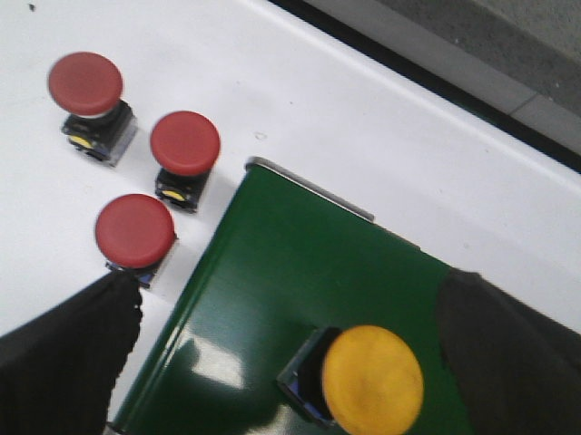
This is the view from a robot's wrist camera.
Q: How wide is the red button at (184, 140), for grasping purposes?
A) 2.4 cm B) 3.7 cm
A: B
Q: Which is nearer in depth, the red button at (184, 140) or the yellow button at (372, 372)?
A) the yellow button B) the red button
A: A
